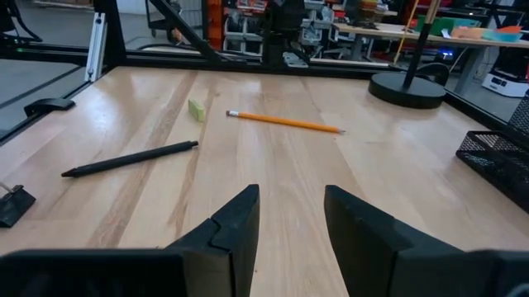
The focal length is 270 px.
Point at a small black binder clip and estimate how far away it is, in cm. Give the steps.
Position in the image: (17, 200)
Edge pixels: (17, 185), (17, 220)
Span in pixels = 220 - 185 = 35 px
Real span ≈ 3.1 cm
Distance = focal length × real span / span in pixels = 270 × 3.1 / 35 = 23.9 cm
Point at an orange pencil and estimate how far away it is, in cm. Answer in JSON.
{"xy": [274, 120], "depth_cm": 42.1}
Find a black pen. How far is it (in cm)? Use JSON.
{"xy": [105, 165], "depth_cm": 28.9}
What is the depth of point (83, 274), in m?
0.04
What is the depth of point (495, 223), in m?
0.27
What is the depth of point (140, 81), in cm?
53.1
